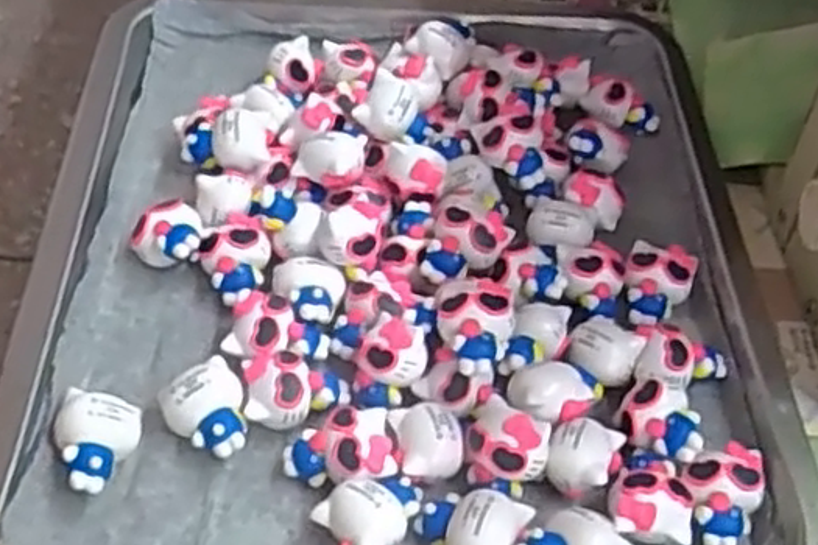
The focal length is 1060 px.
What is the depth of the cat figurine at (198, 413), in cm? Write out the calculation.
Edge pixels: (218, 354), (218, 459)
Actual size ≈ 3.4 cm
Apparent size = 459 − 354 = 105 px
Depth = focal length × actual size ÷ apparent size = 1060 × 3.4 ÷ 105 = 34.3 cm
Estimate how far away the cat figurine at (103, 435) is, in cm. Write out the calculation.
Edge pixels: (97, 391), (97, 495)
Actual size ≈ 3.3 cm
Apparent size = 495 − 391 = 104 px
Depth = focal length × actual size ÷ apparent size = 1060 × 3.3 ÷ 104 = 33.6 cm
